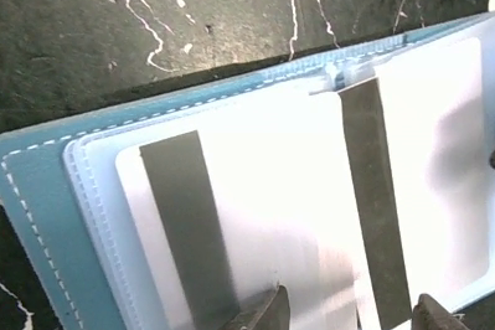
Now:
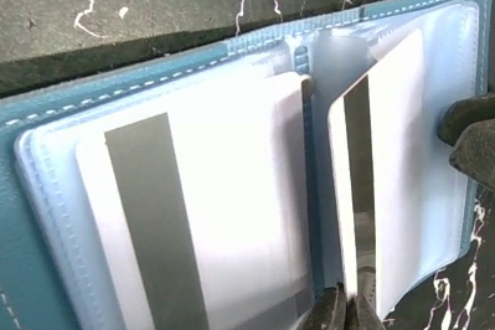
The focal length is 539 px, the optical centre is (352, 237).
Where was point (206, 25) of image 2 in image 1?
[262, 52]
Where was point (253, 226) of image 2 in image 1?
[309, 228]
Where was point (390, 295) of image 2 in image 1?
[453, 293]
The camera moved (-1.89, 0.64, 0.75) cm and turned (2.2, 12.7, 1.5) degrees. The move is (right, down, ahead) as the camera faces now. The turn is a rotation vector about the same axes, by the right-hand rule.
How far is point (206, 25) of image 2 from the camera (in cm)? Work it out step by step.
In image 1: (262, 52)
Lens distortion: small
Corrected for the turn = (262, 52) rotated by (-2.2, -12.7, -1.5) degrees = (129, 68)
Parallax in x = 129 - 206 = -77 px
Pixels from centre = 129 - 352 = -223 px
Depth = (focal length * move right - pixels from centre * move ahead) / parallax = (539 * (-1.89) - (-223) * 0.75) / (-77) = (-1018.71 - (-167.25)) / (-77) = -851.46 / (-77) = 11.1 cm
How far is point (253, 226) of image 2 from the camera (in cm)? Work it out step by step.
In image 1: (309, 228)
Lens distortion: small
Corrected for the turn = (309, 228) rotated by (-2.2, -12.7, -1.5) degrees = (185, 252)
Parallax in x = 185 - 253 = -68 px
Pixels from centre = 185 - 352 = -167 px
Depth = (focal length * move right - pixels from centre * move ahead) / parallax = (539 * (-1.89) - (-167) * 0.75) / (-68) = (-1018.71 - (-125.25)) / (-68) = -893.46 / (-68) = 13.1 cm
